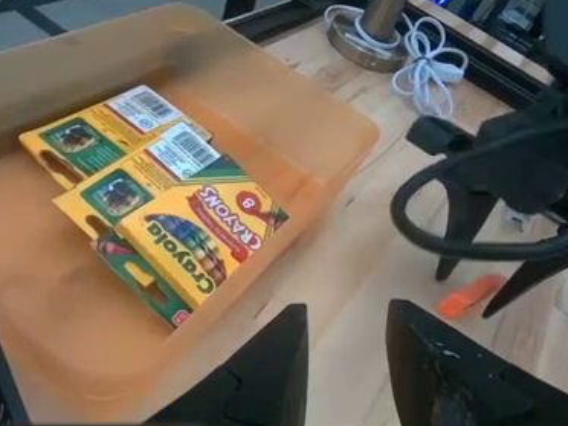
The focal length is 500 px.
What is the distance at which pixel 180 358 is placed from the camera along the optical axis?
0.26 m

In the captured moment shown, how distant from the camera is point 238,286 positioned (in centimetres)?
25.6

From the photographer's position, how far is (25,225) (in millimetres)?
290

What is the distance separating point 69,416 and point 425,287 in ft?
0.78

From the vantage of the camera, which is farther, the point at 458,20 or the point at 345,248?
the point at 458,20

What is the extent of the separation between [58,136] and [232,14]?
1.186 feet

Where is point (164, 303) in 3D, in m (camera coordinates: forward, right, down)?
(0.268, -0.064, 0.049)

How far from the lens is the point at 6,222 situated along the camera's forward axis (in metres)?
0.29

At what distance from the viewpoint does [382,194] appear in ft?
1.34

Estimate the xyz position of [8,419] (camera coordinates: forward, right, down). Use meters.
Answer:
(0.173, -0.096, 0.072)

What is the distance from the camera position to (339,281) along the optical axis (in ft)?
1.08

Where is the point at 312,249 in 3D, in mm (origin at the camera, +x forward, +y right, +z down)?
(341, 20, 26)

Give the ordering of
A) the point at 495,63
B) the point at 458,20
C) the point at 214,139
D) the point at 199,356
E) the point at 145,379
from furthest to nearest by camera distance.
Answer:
the point at 458,20
the point at 495,63
the point at 214,139
the point at 199,356
the point at 145,379

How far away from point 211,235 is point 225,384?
23.1cm

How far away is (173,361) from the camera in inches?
9.98

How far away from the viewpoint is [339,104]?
35.4 centimetres

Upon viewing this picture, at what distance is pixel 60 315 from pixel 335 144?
0.22m

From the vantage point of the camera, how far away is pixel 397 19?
56.8 cm

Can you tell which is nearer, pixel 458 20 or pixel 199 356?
pixel 199 356

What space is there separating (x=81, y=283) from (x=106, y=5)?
2.37 m

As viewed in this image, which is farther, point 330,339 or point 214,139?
point 214,139

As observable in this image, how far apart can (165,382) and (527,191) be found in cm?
22.9

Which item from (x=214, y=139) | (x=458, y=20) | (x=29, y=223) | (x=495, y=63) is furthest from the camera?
(x=458, y=20)
